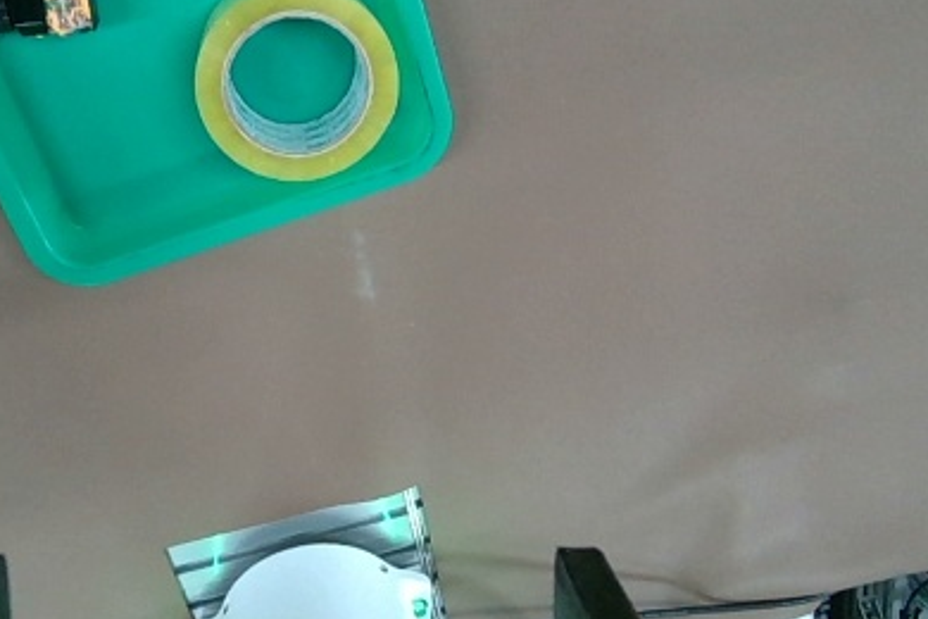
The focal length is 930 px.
**Which way should the green tray at (113, 184) be pushed to move it toward the nearest side edge of the photo, left or right?**
left

**Is the tape at (320, 148) closer to the image's right edge than to its left edge?**
no

**When the tape at (320, 148) is dragged toward the photo's centre, which side of it leads, left or right?**
right

